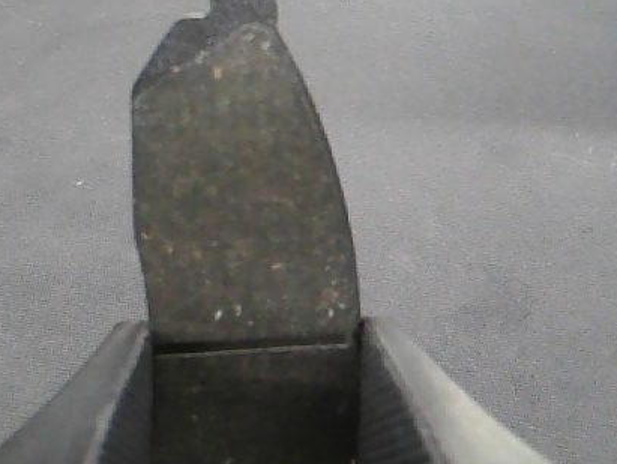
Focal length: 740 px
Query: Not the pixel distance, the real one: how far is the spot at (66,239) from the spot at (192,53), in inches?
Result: 16.7 inches
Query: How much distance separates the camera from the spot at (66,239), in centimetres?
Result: 51.3 centimetres
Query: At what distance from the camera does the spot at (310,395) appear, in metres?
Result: 0.121 metres
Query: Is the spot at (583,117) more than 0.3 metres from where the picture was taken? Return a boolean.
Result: true
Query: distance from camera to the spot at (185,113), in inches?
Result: 4.6 inches
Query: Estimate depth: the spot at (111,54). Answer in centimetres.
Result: 73.8 centimetres
